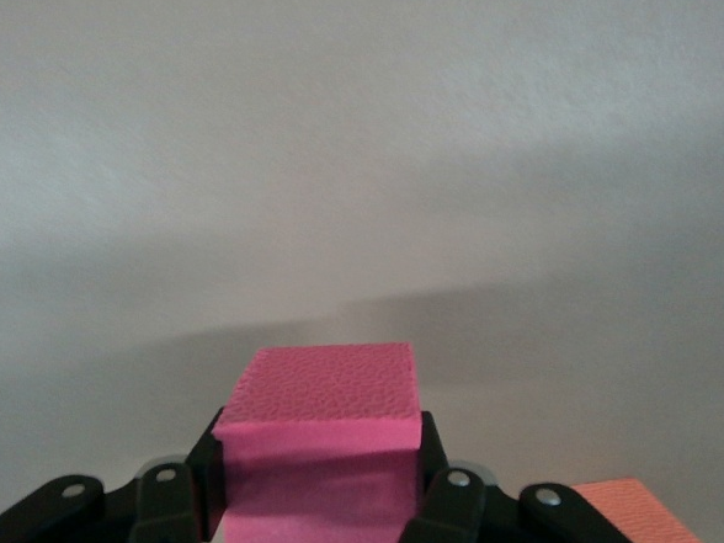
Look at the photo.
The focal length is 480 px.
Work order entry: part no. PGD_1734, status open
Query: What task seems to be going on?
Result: Gripping a pink block
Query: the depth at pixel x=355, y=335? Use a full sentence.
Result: Looking through the camera, pixel x=355, y=335 is about 11.2 inches away.
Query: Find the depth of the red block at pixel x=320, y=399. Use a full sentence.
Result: The distance from the camera to the red block at pixel x=320, y=399 is 5.6 inches.
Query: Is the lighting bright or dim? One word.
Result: Dim
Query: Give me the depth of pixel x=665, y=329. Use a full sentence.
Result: The estimated depth of pixel x=665, y=329 from the camera is 11.7 inches.
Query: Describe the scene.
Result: A black gripper holds a bright pink block with a textured top. Part of an orange textured block shows at the lower right. The background is a plain grey surface with soft shadows and faint highlights.
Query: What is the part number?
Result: PGD_1734
